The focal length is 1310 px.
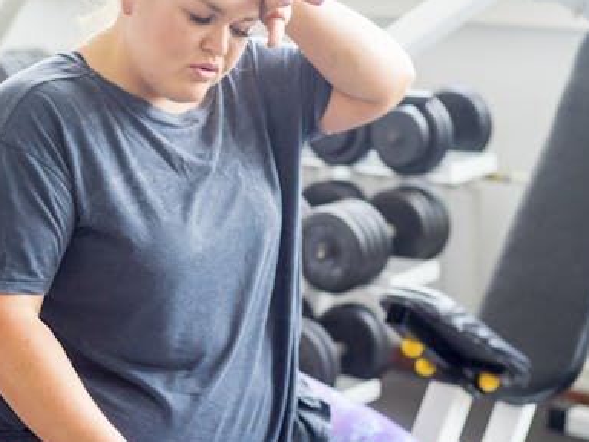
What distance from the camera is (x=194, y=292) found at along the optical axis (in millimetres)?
1373

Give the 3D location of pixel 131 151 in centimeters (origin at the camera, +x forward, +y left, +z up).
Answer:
(136, 17, 7)

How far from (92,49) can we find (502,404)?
3.36ft

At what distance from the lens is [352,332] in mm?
3093

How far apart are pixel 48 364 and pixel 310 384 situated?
0.47m

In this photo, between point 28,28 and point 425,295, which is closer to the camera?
point 425,295

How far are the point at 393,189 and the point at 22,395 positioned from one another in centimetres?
201

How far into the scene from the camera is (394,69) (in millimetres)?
1564

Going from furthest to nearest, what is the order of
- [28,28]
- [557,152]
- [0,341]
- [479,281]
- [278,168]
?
[28,28] > [479,281] > [557,152] > [278,168] > [0,341]

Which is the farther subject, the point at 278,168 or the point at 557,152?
the point at 557,152

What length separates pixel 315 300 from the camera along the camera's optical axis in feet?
10.6

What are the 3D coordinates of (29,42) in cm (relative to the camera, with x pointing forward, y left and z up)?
(445, 90, 61)

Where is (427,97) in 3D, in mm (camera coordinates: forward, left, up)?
(2985, -298, 278)

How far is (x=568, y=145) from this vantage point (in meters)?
2.37

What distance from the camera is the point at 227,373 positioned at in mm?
1433

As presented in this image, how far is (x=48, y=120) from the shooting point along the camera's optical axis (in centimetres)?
131

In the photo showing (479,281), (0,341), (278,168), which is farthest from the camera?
(479,281)

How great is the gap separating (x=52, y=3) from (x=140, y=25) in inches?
123

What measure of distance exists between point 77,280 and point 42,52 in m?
2.74

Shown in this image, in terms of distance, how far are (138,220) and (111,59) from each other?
19 centimetres

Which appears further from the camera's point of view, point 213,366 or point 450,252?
point 450,252

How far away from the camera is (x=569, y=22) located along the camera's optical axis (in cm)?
329

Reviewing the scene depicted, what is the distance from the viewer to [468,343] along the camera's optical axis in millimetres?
1960
